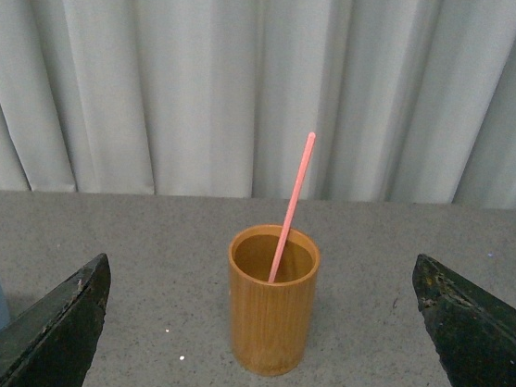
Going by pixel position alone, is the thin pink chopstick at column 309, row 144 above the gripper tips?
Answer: Yes
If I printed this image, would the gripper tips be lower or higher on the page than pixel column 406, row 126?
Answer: Lower
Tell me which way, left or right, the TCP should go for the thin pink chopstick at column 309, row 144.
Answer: Right
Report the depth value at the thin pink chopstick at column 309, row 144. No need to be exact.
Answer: 35 centimetres
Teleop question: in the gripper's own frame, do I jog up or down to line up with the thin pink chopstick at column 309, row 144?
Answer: Down
